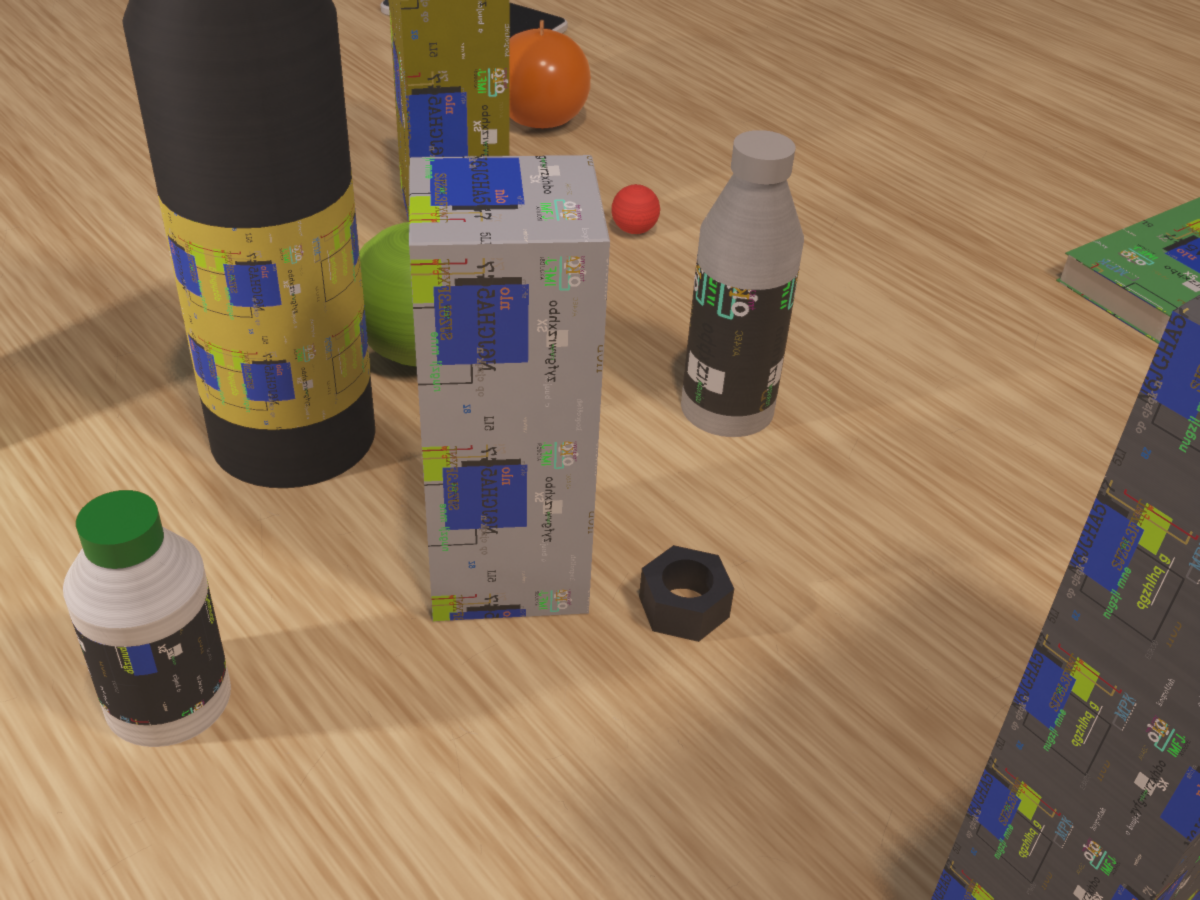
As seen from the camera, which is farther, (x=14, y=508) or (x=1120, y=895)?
(x=14, y=508)

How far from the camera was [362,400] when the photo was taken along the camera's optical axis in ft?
2.173

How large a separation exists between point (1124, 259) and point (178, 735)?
63.8 centimetres

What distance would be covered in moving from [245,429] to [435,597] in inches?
5.40

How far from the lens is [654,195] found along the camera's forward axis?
0.848 meters

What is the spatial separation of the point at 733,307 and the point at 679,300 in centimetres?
15.6

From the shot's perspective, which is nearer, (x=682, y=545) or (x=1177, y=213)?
(x=682, y=545)

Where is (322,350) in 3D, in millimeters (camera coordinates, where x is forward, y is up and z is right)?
(617, 48, -134)

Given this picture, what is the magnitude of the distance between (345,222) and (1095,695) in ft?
1.286

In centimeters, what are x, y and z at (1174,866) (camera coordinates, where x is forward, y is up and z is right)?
(34.9, -11.3, 15.6)

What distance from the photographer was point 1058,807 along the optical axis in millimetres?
377

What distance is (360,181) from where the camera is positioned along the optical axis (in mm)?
900

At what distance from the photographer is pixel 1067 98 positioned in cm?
105.1

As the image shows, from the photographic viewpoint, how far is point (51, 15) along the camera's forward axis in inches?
42.73

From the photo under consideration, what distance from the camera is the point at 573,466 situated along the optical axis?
0.543 metres

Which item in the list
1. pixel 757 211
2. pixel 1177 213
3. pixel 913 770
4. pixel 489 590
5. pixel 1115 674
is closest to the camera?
pixel 1115 674

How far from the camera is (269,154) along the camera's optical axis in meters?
0.540

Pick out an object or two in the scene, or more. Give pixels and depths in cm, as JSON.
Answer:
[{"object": "nut", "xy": [681, 609], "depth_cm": 58.5}, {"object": "bottle", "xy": [744, 291], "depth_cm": 64.5}]
